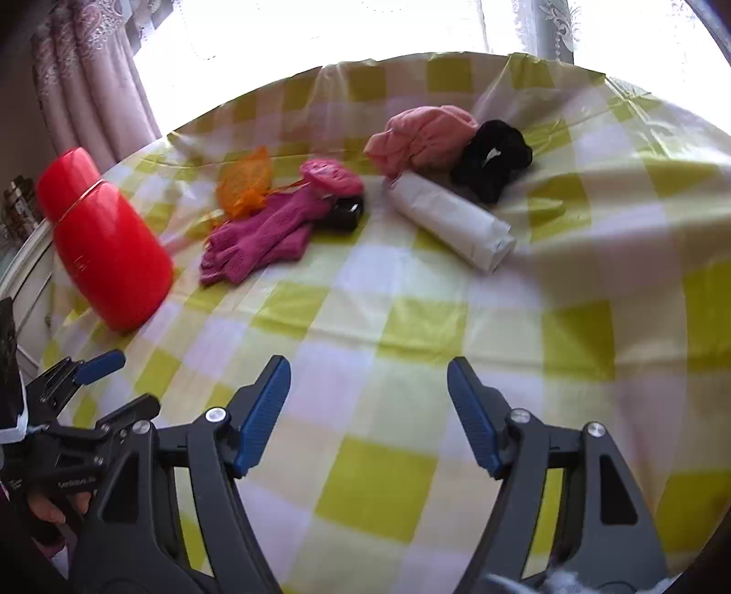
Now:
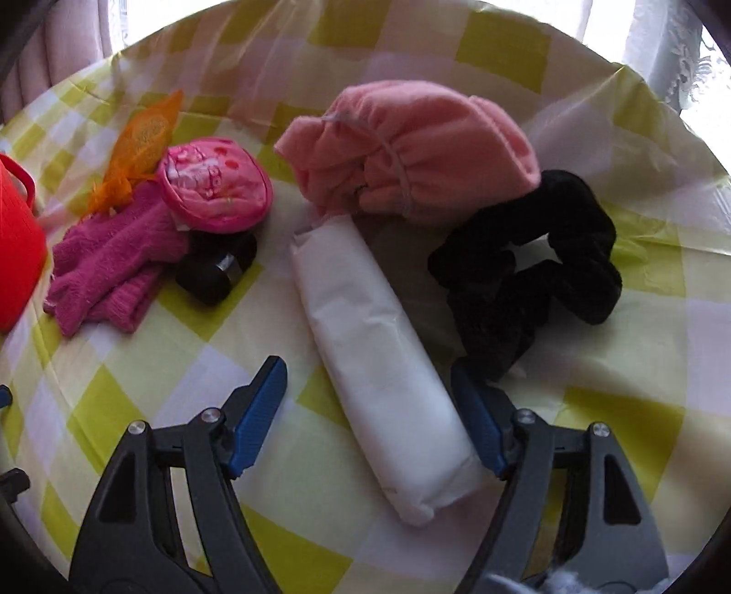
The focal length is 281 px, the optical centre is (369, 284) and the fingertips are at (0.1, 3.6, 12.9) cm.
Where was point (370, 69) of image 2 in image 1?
[389, 108]
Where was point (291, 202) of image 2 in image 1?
[373, 183]
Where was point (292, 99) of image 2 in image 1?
[351, 134]
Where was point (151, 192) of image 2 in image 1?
[279, 197]
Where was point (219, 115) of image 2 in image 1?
[305, 153]
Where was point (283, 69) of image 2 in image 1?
[340, 119]
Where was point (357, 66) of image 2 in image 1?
[381, 108]
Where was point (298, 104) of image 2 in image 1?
[356, 136]
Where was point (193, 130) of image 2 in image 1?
[290, 165]
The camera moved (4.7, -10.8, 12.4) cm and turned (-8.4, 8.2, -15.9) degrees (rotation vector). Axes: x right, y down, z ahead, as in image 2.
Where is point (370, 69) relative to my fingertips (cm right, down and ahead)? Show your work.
Match in image 1: (389, 108)
Lens distortion: too large to triangulate
Depth by eye ~ 13.8 cm
Right of the camera ~ 0.0 cm
Down from the camera ~ -13.5 cm
From the fingertips = (right, down, depth) - fingertips = (0.0, -13.5, 13.8) - (0.1, 3.6, 12.9) = (-0.1, -17.1, 0.9) cm
Would closing now pinch that exact spot? no
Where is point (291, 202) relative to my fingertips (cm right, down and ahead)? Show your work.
Match in image 1: (373, 183)
Lens distortion: too large to triangulate
Depth by eye ~ 15.8 cm
Right of the camera ~ -4.7 cm
Down from the camera ~ -4.9 cm
From the fingertips = (right, down, depth) - fingertips = (-4.7, -4.9, 15.8) - (0.1, 3.6, 12.9) = (-4.8, -8.5, 2.9) cm
Would closing now pinch that exact spot? no
